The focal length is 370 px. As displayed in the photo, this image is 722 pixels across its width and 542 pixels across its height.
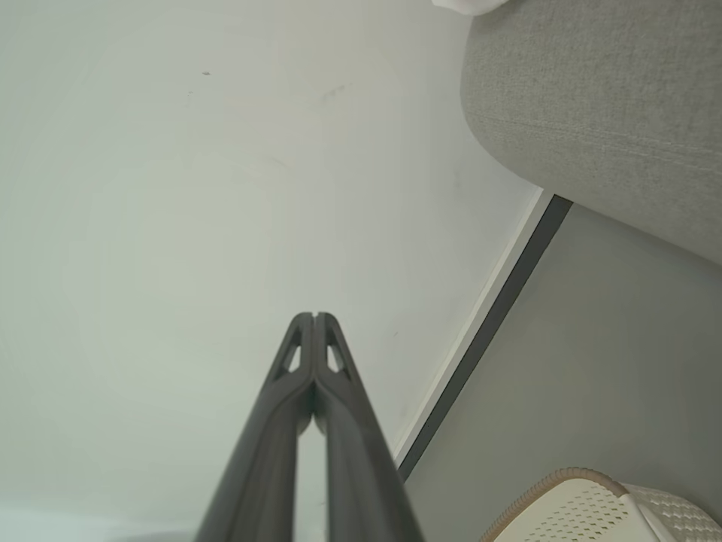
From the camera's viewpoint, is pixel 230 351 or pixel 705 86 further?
pixel 230 351

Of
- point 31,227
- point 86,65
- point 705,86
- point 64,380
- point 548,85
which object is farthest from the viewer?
point 64,380

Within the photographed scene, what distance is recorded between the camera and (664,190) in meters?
0.208

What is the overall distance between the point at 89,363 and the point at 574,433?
2.643 ft

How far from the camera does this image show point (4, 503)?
68.7cm

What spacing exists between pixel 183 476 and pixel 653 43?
95.8cm

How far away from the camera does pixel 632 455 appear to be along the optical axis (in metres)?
0.467

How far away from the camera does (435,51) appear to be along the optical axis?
508 mm

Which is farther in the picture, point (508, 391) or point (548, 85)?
point (508, 391)

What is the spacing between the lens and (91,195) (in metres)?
0.487

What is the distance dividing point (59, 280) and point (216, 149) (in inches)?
13.04

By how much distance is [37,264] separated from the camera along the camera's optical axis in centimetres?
50.7

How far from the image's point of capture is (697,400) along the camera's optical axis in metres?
0.421

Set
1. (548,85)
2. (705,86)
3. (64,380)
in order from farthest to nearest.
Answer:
(64,380), (548,85), (705,86)

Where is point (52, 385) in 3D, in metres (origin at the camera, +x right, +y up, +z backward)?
(-0.574, -0.211, -0.595)

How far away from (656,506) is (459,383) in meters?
0.433

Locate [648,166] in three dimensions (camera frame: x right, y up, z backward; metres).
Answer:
(0.149, 0.054, -0.207)

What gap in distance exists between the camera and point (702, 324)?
1.440 ft

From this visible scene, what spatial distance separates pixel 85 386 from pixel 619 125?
32.17 inches

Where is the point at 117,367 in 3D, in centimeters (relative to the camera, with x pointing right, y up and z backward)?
(-44.4, -17.5, -60.7)

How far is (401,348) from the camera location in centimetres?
70.2

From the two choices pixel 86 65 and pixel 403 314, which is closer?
pixel 86 65

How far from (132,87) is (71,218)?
21.1 centimetres
